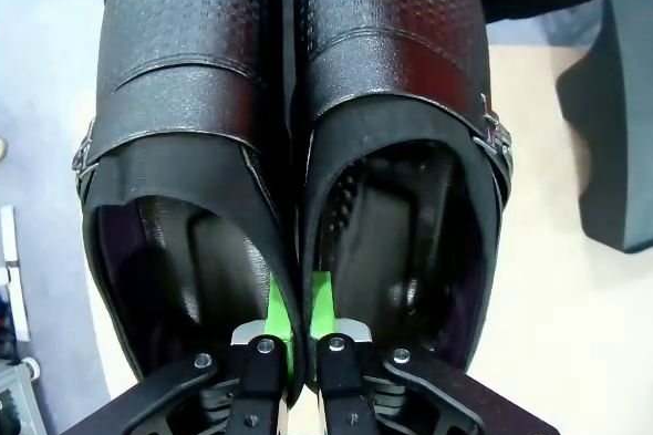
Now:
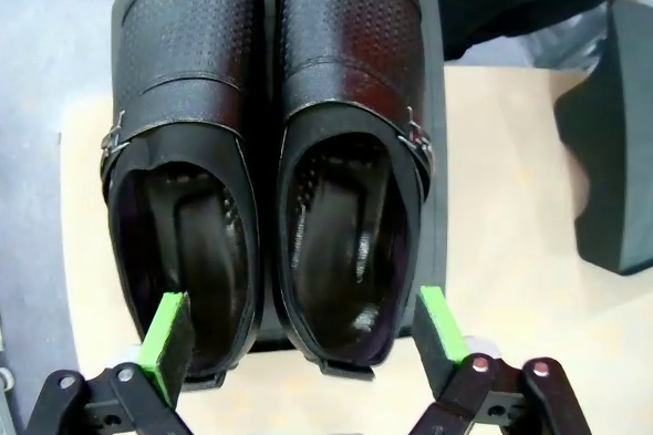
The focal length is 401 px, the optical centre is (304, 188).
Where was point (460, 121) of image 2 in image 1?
hidden
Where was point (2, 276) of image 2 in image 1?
[27, 267]
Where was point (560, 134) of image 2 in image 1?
[563, 111]
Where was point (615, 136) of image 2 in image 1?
[616, 113]
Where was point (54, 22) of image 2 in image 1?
[69, 17]
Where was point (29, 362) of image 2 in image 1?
[55, 351]
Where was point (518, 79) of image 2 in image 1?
[519, 57]
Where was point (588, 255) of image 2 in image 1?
[592, 232]
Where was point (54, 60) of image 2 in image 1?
[70, 54]
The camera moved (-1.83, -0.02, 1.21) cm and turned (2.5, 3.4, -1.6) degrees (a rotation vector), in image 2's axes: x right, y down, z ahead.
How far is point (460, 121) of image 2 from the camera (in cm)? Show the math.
Match in image 1: hidden, so can't triangulate
Estimated depth: about 34.9 cm
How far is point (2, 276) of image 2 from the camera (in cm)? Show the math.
Match in image 1: (27, 267)
Lens distortion: too large to triangulate
Estimated depth: about 115.0 cm
